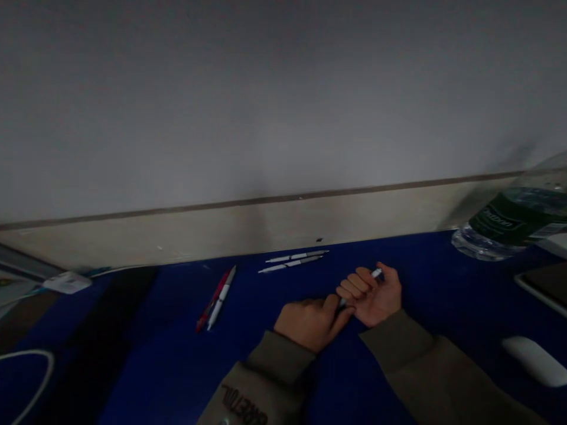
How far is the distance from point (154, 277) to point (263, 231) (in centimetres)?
27.0

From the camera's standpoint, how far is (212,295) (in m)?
0.369

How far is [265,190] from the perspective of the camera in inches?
12.92

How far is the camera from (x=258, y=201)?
1.123 feet

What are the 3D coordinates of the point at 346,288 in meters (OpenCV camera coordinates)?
(0.101, 0.162, 0.303)

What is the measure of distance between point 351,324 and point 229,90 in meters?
0.506

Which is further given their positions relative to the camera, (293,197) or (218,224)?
(218,224)

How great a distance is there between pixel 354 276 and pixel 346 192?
19.1 cm

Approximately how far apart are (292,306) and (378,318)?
128 millimetres

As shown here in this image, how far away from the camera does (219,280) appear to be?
394mm

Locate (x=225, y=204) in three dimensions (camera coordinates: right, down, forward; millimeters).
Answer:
(-101, -19, 343)

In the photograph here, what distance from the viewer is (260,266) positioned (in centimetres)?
41.6

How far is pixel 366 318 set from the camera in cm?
27.6

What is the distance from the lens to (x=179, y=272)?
0.428 m

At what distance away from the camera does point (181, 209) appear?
13.69 inches

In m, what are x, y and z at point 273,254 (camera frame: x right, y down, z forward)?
(-0.023, 0.127, 0.439)

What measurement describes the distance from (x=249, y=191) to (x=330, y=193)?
14.0 cm

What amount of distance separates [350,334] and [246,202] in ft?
1.041

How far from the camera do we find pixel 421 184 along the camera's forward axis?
0.336m
